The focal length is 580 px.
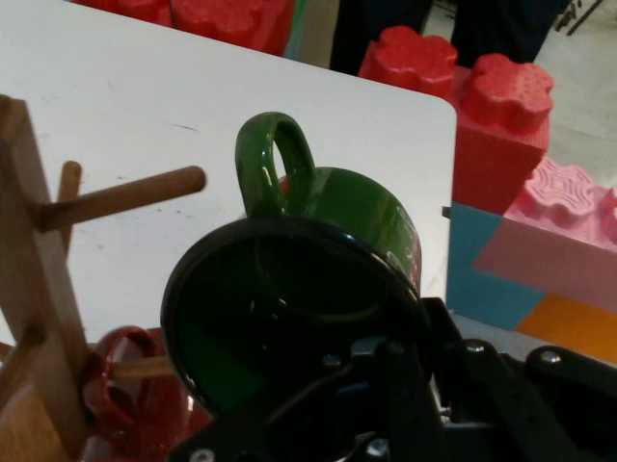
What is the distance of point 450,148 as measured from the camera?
67.1cm

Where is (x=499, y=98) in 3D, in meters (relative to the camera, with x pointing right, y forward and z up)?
(0.268, 0.825, 0.186)

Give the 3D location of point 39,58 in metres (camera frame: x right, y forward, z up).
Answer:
(-0.305, 0.665, 0.196)

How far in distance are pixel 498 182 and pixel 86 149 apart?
23.52 inches

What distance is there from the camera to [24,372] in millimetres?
233

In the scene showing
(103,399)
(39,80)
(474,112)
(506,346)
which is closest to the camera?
(103,399)

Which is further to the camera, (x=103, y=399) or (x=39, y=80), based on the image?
(x=39, y=80)

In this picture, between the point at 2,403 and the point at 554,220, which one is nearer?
the point at 2,403

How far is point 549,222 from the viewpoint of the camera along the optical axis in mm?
945

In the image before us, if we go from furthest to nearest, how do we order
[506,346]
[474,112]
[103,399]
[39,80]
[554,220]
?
1. [506,346]
2. [554,220]
3. [474,112]
4. [39,80]
5. [103,399]

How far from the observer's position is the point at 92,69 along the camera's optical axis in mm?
666

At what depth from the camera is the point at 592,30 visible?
90.32 inches

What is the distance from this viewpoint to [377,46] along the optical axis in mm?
860

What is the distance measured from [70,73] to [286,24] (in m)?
0.470

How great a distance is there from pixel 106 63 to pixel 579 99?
177.2 centimetres

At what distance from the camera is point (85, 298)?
49.1 cm

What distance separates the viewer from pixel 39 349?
250 millimetres

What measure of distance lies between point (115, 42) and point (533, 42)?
0.652 meters

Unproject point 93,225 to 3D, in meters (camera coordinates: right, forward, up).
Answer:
(-0.198, 0.537, 0.005)

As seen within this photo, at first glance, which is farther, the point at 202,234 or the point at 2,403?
the point at 202,234

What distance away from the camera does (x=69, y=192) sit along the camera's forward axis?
264mm

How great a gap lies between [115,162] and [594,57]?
210.1 cm

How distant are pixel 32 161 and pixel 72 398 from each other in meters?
0.162
